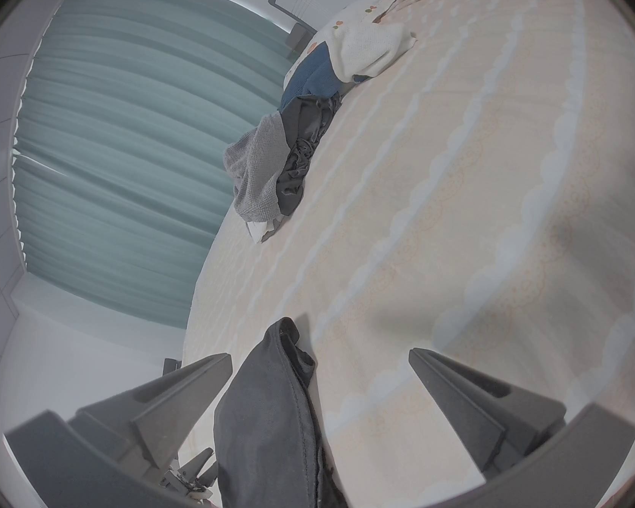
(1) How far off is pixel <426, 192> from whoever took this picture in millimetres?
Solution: 135 millimetres
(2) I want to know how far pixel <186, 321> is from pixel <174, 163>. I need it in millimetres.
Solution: 1967 millimetres
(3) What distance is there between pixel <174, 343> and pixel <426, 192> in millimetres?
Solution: 2977 millimetres
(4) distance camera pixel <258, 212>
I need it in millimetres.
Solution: 292 millimetres
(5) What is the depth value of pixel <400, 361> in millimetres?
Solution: 108 millimetres
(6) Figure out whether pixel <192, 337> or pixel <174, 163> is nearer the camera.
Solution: Pixel <192, 337>
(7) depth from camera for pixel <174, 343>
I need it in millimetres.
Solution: 2051 millimetres
